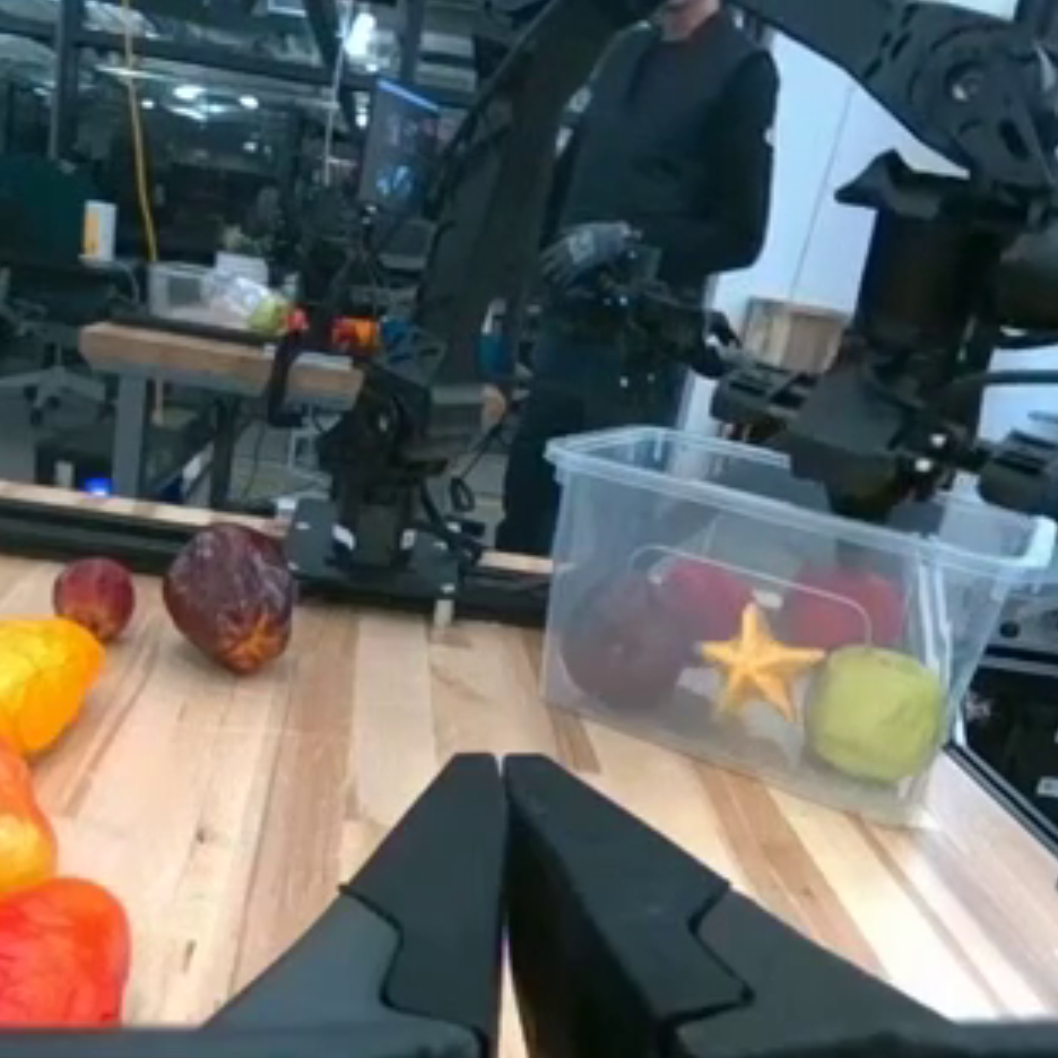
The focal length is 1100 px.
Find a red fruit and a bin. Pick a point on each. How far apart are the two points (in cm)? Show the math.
Red fruit: at (225, 584), depth ≈ 61.3 cm
Bin: at (700, 534), depth ≈ 56.6 cm
Gap across the image ≈ 25.3 cm
Depth gap = 61.3 - 56.6 = 4.7 cm
Straight-line distance = √(gap across the image² + depth gap²) = √(25.3² + 4.7²) = 25.7 cm
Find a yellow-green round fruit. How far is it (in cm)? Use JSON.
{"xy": [873, 730], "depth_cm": 55.4}
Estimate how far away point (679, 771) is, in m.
0.588
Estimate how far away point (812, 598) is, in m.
0.547
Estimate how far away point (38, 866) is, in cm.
35.6
